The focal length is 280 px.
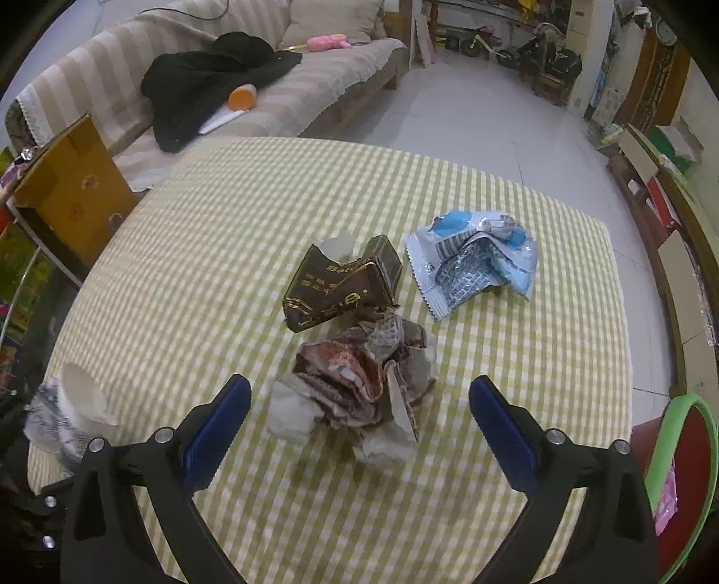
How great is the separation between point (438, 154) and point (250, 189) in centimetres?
103.5

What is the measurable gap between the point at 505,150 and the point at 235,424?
147.8 cm

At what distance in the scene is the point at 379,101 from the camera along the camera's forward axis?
1312mm

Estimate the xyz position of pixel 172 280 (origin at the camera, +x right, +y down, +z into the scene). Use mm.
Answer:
(-155, -18, 191)

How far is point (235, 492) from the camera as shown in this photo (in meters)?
0.122

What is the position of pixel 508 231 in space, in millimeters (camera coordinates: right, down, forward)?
(97, -47, 158)

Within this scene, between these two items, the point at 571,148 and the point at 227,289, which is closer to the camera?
the point at 227,289

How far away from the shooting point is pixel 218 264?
19.6 cm

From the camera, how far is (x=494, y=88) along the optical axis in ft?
5.422

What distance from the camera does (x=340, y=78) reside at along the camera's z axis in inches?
25.03

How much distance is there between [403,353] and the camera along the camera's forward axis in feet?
0.392

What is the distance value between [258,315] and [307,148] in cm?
20.4

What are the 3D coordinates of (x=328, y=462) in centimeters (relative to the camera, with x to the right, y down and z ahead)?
(-1.7, 8.8, 13.3)

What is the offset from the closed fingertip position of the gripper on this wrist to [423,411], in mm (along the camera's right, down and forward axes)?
(35, 25, 16)

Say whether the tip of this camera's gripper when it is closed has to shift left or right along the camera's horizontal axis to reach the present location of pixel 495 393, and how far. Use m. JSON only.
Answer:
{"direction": "right", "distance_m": 0.051}

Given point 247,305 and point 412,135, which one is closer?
point 247,305

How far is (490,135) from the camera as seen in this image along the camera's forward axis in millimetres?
1139

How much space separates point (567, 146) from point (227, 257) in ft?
6.621

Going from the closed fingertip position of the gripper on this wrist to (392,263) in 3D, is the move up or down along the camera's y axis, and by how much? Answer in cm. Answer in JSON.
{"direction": "up", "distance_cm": 5.9}

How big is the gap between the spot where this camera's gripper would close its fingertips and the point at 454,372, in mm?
61

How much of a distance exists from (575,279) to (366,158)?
0.231m

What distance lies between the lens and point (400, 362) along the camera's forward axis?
0.117m

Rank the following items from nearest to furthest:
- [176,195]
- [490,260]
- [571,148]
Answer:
1. [490,260]
2. [176,195]
3. [571,148]

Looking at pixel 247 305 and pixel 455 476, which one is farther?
pixel 247 305

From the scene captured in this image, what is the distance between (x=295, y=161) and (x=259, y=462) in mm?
272

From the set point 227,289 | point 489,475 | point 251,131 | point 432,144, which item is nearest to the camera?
point 489,475

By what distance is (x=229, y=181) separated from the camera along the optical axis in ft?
0.813
